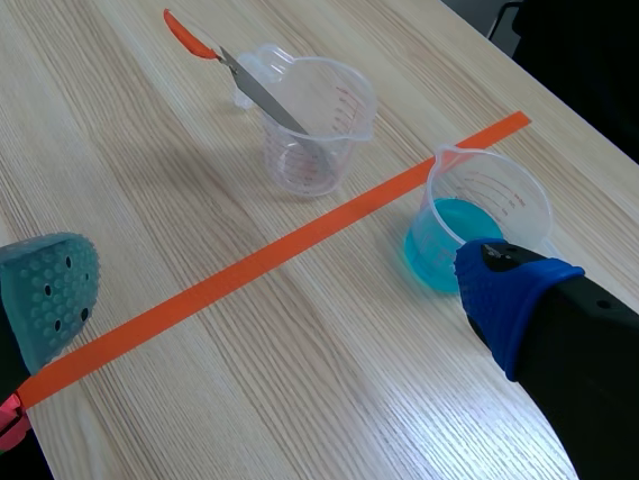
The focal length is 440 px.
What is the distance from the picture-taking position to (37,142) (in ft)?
1.255

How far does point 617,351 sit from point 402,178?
36.8 cm

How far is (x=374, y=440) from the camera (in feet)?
0.995

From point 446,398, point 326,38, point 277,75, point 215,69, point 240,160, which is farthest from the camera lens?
point 326,38

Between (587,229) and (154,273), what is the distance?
0.403m

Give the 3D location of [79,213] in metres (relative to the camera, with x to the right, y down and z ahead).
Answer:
(-0.196, -0.022, 0.355)

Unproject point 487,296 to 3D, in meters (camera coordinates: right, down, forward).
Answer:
(0.038, 0.013, 0.100)

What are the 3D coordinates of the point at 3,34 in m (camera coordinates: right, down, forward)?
(-0.321, -0.209, 0.441)

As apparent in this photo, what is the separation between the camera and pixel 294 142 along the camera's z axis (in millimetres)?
324

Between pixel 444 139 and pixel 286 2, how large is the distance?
264mm

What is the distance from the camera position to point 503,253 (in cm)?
9.6

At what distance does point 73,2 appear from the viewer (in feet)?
1.573

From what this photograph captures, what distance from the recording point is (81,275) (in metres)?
0.101

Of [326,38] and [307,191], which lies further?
[326,38]

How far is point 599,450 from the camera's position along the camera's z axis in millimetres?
71

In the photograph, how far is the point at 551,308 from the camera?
0.082 metres

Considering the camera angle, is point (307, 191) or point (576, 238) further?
point (576, 238)

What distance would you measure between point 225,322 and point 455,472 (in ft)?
0.638

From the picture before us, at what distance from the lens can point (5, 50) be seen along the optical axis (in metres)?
0.430

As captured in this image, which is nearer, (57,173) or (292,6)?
(57,173)

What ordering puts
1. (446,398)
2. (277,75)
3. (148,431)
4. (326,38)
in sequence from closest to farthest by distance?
1. (148,431)
2. (446,398)
3. (277,75)
4. (326,38)

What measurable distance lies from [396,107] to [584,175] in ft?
0.700

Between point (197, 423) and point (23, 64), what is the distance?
0.385m
